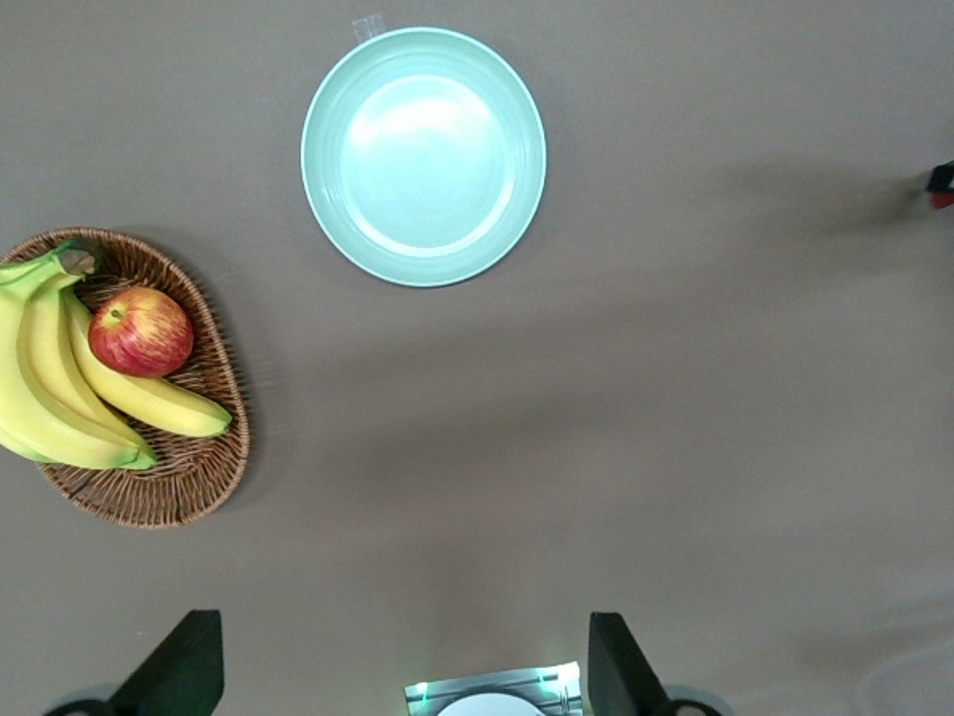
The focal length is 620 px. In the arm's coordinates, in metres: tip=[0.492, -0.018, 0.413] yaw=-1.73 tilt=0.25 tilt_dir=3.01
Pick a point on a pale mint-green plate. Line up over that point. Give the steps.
Pale mint-green plate: at (421, 152)
Spot straight below the gripper: (430, 306)
Gap right in the picture ≈ -0.004 m
Gap up in the picture ≈ 0.129 m
Picture right, in the arm's axes = (cos(yaw), sin(yaw)) = (cos(-1.73), sin(-1.73)) = (-0.159, -0.987)
Picture up, in the arm's axes = (-sin(yaw), cos(yaw)) = (0.987, -0.159)
Move = gap right × picture right + gap up × picture up = -0.004 × (-0.159, -0.987) + 0.129 × (0.987, -0.159) = (0.128, -0.017) m
Target = tip + move = (0.492, -0.018) + (0.128, -0.017) = (0.620, -0.035) m
Distance to move = √(0.128² + (-0.017)²) = 0.129 m
Already lined up (within 0.02 m)? 0.129 ≥ 0.02, so no
